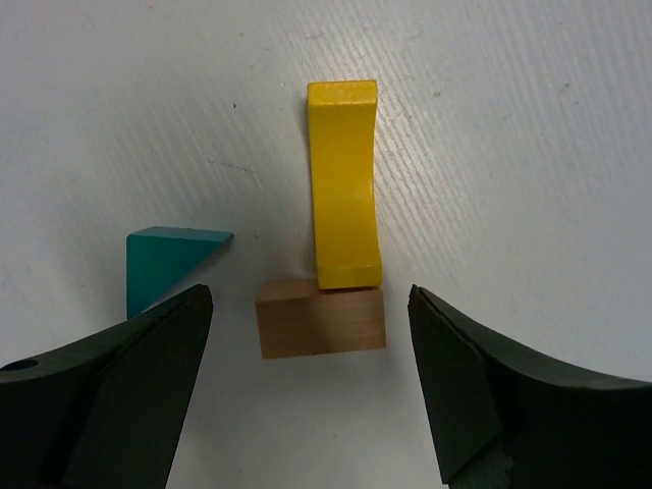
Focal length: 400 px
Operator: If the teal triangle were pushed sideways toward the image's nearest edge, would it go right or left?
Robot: Left
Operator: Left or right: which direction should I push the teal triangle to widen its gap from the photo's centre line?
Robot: Left
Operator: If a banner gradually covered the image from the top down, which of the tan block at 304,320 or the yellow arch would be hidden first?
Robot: The yellow arch
